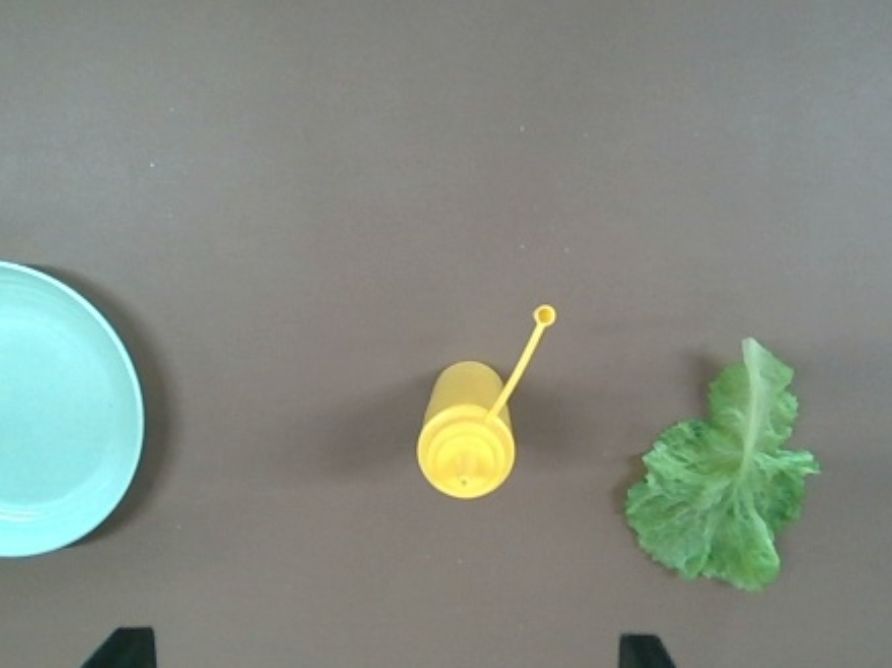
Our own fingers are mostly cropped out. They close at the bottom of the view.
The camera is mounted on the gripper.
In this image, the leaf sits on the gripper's right.
